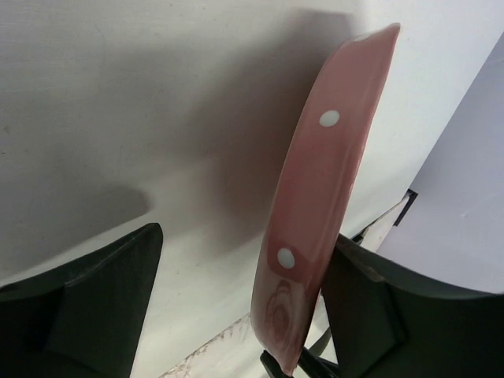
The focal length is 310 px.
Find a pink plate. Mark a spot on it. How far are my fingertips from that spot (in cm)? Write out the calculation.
Where the fingertips would meet: pixel (237, 229), depth ≈ 14.9 cm
Pink plate: pixel (327, 143), depth ≈ 10.8 cm
Ahead = object depth - fingertip depth = 10.8 - 14.9 = -4.1 cm
Right of the fingertips ≈ 3.3 cm
Down from the fingertips ≈ -3.5 cm
Distance = sqrt(ahead^2 + right^2 + down^2) = sqrt((-4.1)^2 + 3.3^2 + (-3.5)^2) = 6.3 cm
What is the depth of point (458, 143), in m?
0.563
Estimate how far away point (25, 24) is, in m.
0.082
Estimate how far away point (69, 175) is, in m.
0.114
